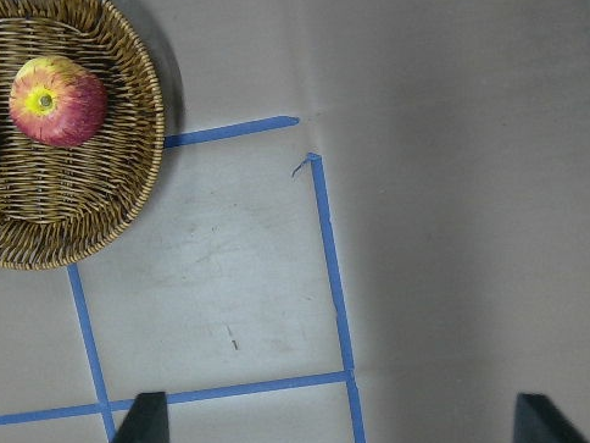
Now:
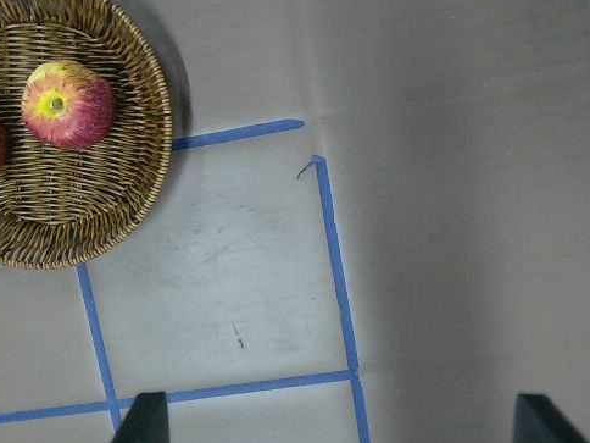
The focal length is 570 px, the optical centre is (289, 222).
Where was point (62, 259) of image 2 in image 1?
[52, 259]
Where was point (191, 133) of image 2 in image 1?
[184, 130]
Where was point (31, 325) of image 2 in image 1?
[21, 326]
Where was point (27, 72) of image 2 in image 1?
[15, 68]
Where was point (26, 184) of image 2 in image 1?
[15, 183]
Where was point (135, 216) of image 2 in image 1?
[127, 215]
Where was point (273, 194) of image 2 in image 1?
[268, 193]
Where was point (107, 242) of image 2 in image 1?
[98, 241]
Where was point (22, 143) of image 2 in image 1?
[11, 140]
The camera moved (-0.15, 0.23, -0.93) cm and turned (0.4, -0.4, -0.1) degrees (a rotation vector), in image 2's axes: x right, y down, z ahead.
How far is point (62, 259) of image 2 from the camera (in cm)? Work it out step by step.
Match in image 1: (52, 259)
Lens distortion: small
Without the rotation = (52, 259) rotated by (-0.4, 0.4, 0.1) degrees = (56, 262)
Disparity in x = 56 - 62 = -6 px, too small to triangulate
Depth by eye ≈ 49.7 cm
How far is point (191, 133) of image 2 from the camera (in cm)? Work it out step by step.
Match in image 1: (184, 130)
Lens distortion: small
Without the rotation = (184, 130) rotated by (-0.4, 0.4, 0.1) degrees = (188, 134)
Disparity in x = 188 - 191 = -3 px, too small to triangulate
Depth by eye ≈ 50.7 cm
